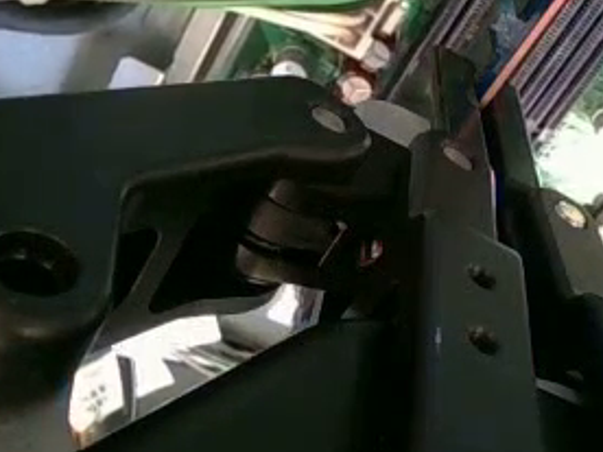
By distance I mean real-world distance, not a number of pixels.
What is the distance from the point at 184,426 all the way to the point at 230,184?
1.34 inches

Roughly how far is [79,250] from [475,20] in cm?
11.7

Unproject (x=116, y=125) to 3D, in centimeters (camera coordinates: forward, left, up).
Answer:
(9.2, 1.9, 1.1)

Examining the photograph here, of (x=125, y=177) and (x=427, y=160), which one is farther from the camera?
(x=427, y=160)

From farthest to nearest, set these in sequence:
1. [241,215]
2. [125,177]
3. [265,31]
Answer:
[265,31] > [241,215] > [125,177]

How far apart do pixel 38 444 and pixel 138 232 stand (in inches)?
1.08

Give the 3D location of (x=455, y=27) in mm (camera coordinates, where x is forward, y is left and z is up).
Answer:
(169, -31, 40)

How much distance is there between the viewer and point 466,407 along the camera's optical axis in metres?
0.073

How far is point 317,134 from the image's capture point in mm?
109

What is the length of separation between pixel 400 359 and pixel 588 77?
11.5 cm

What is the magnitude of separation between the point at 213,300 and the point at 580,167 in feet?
0.373

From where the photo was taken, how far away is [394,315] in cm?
9.4

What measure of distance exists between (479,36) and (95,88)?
0.299ft

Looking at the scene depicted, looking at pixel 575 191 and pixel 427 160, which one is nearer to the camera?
pixel 427 160

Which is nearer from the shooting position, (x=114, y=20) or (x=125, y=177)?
(x=125, y=177)

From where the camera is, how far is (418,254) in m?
0.096

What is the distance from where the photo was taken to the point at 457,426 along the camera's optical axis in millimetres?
71

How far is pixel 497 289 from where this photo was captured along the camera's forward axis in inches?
3.59

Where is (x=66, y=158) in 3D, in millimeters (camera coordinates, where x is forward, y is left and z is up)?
(84, 22, 7)

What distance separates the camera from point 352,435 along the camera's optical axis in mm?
77

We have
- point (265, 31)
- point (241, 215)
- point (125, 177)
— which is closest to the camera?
point (125, 177)

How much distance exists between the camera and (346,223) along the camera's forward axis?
4.55 inches

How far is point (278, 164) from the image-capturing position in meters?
0.102
